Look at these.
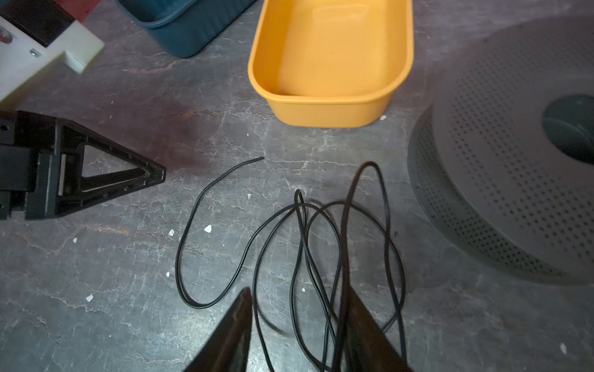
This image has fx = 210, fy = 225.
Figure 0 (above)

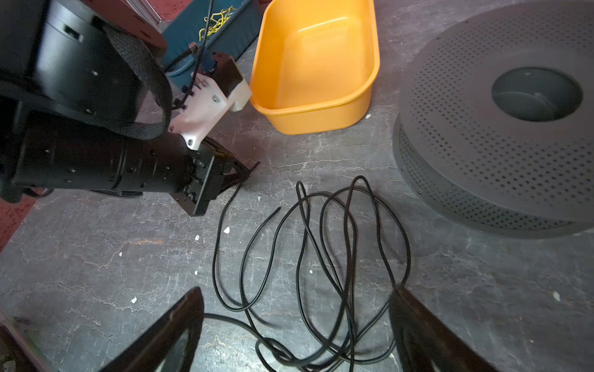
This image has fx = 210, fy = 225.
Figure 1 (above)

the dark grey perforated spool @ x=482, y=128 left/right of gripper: Right.
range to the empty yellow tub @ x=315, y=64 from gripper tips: 35 cm.
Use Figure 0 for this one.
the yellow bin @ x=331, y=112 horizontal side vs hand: Right.
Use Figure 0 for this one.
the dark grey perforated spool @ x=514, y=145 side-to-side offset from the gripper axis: 16 cm right.
